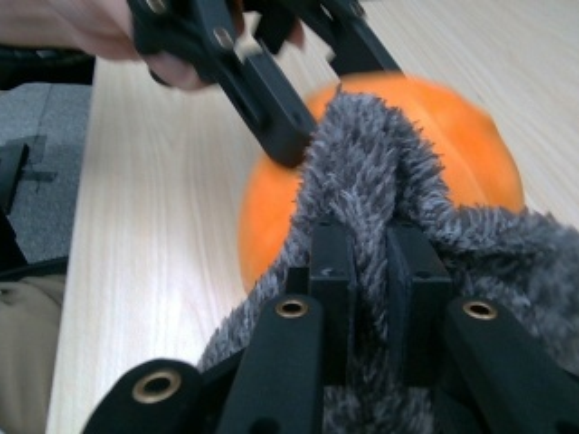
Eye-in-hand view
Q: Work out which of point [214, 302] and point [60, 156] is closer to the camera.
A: point [214, 302]
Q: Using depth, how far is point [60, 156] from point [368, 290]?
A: about 1.476 metres
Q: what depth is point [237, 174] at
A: about 0.301 metres
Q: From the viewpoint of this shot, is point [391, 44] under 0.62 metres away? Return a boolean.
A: true
